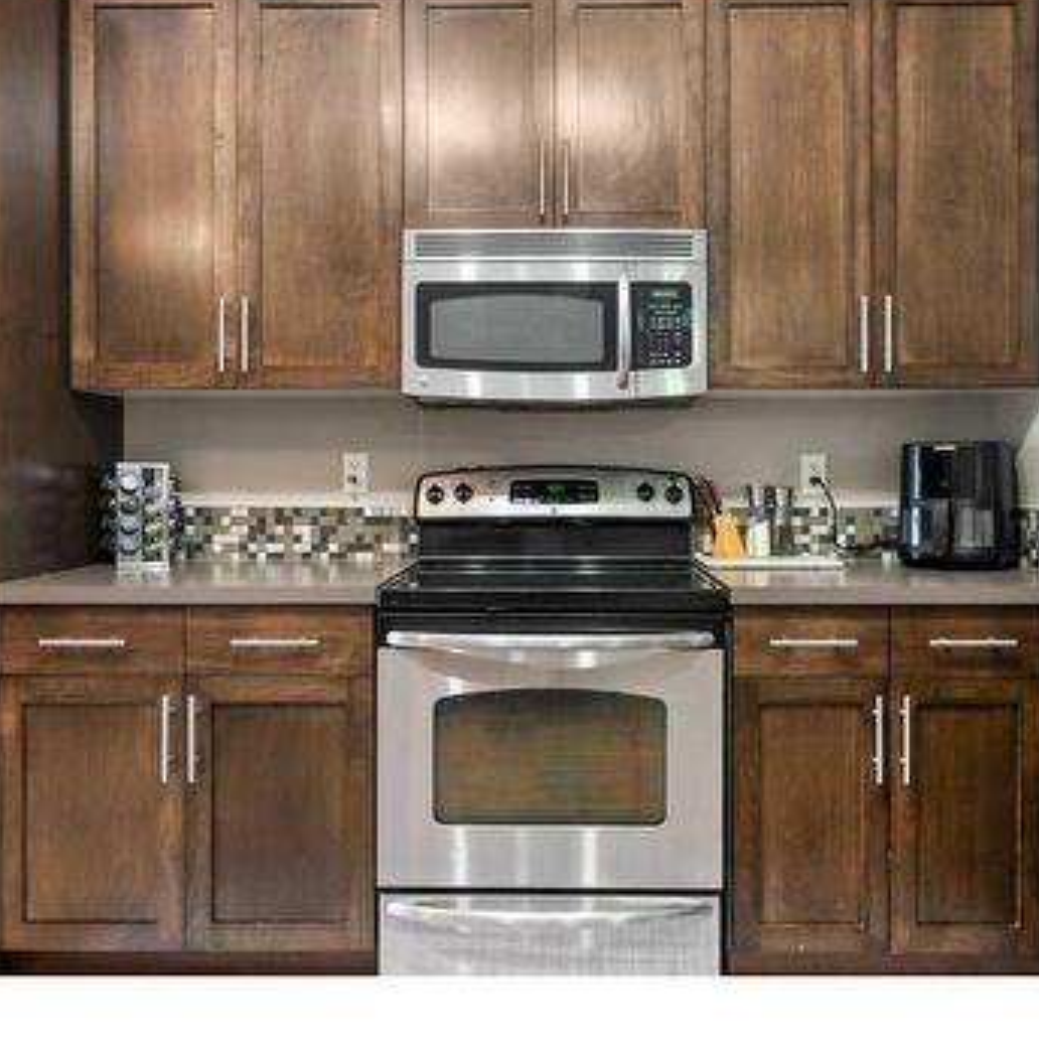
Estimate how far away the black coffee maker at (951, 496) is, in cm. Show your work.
Edges: (958, 440), (958, 568)
Actual size ≈ 29.4 cm
Apparent size = 568 - 440 = 128 px
Focal length ≈ 1150 px
Distance = focal length · actual size / apparent size = 1150 · 29.4 / 128 = 264.1 cm
